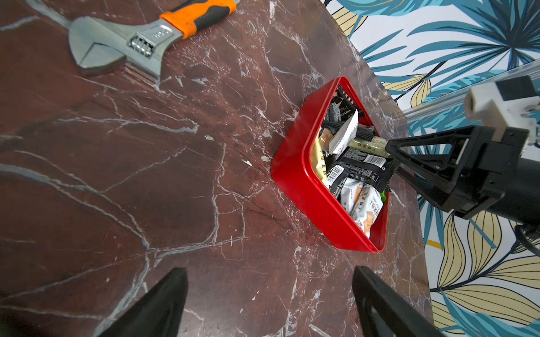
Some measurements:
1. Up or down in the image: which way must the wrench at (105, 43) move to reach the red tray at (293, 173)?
down
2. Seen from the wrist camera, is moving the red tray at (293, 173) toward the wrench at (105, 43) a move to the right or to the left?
left
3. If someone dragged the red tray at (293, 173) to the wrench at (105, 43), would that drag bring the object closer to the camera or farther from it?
closer
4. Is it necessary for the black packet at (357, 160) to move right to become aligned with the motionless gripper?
no
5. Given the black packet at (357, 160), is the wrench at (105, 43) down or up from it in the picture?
up
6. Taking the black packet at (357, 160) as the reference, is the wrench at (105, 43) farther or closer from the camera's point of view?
closer
